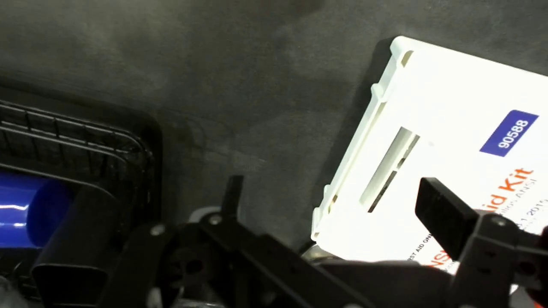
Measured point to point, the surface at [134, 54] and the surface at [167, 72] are 3.3 centimeters apart.
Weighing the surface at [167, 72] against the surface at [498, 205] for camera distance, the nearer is the surface at [498, 205].
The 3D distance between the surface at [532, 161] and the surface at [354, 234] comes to 15.7 centimeters.
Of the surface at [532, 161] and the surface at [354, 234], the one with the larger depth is the surface at [354, 234].
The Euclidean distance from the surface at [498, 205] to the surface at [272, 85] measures 21.9 centimeters.
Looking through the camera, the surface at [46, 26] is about 28.5 centimeters away.
